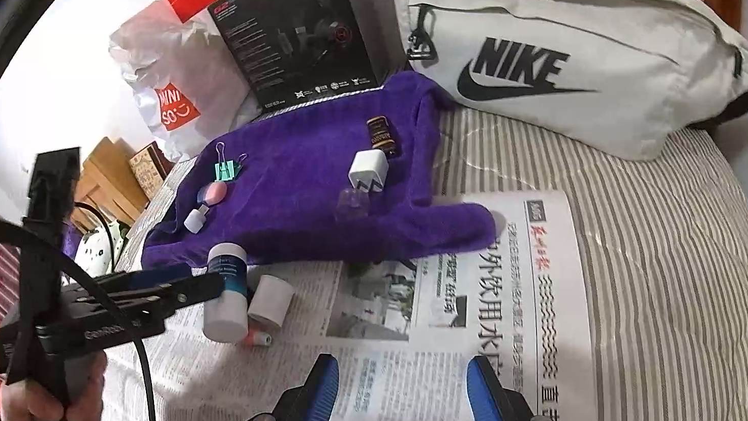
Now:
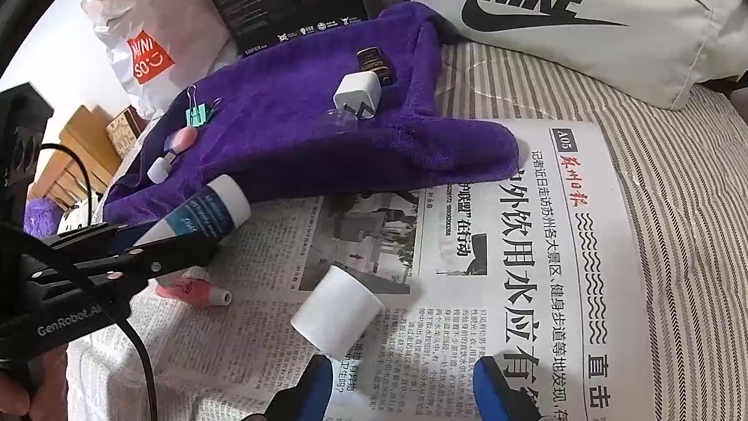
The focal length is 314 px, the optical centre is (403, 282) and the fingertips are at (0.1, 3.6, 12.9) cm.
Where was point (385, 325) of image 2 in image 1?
[390, 363]
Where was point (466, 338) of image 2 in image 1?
[448, 373]
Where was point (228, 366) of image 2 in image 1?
[269, 393]
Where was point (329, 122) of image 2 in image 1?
[345, 200]
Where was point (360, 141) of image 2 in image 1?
[370, 225]
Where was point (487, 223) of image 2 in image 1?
[468, 287]
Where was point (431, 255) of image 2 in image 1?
[425, 311]
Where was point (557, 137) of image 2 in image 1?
[529, 208]
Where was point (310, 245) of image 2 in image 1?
[334, 301]
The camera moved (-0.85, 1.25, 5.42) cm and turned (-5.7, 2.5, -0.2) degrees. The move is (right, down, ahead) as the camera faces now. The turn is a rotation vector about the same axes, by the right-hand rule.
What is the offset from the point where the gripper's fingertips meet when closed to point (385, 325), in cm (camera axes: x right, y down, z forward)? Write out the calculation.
Same point in image 1: (390, 363)
Lens distortion: small
Corrected for the turn = (390, 363) rotated by (5.7, -2.5, 0.2) degrees = (376, 331)
Parallax in x = 376 - 385 = -9 px, too small to triangulate
Depth by eye: about 14.3 cm
Right of the camera = (x - centre x) * depth / focal length = (385 - 403) * 14.3 / 314 = -0.8 cm
Down from the camera = (y - centre y) * depth / focal length = (325 - 282) * 14.3 / 314 = 2.0 cm
Offset = (right, down, depth) - fingertips = (-0.8, 2.0, 14.3) - (0.1, 3.6, 12.9) = (-0.9, -1.6, 1.4) cm
Between the fingers? no
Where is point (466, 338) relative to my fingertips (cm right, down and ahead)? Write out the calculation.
Same point in image 1: (448, 373)
Lens distortion: small
Corrected for the turn = (448, 373) rotated by (5.7, -2.5, 0.2) degrees = (433, 340)
Parallax in x = 433 - 466 = -33 px
Pixels from centre = 433 - 403 = 30 px
Depth = (focal length * move right - pixels from centre * move ahead) / parallax = (314 * (-0.85) - 30 * 5.42) / (-33) = (-266.9 - 162.6) / (-33) = -429.5 / (-33) = 13.0 cm
Right of the camera = (x - centre x) * depth / focal length = (466 - 403) * 13.0 / 314 = 2.6 cm
Down from the camera = (y - centre y) * depth / focal length = (338 - 282) * 13.0 / 314 = 2.3 cm
Offset = (right, down, depth) - fingertips = (2.6, 2.3, 13.0) - (0.1, 3.6, 12.9) = (2.5, -1.3, 0.1) cm
Between the fingers? maybe
